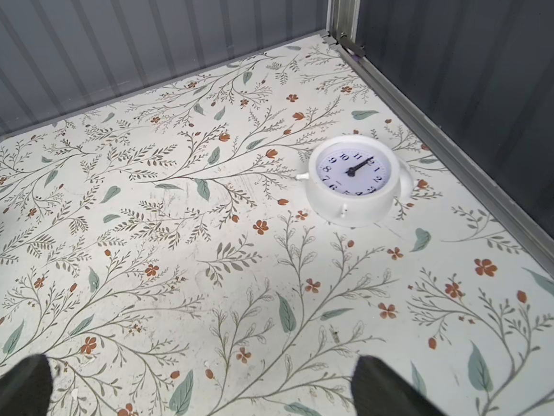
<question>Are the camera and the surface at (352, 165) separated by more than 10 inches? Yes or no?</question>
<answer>yes</answer>
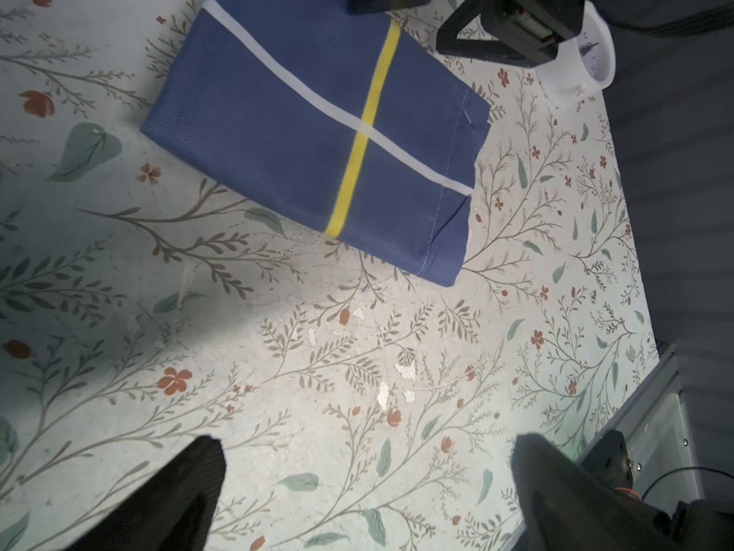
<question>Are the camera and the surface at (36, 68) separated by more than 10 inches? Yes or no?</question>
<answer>no</answer>
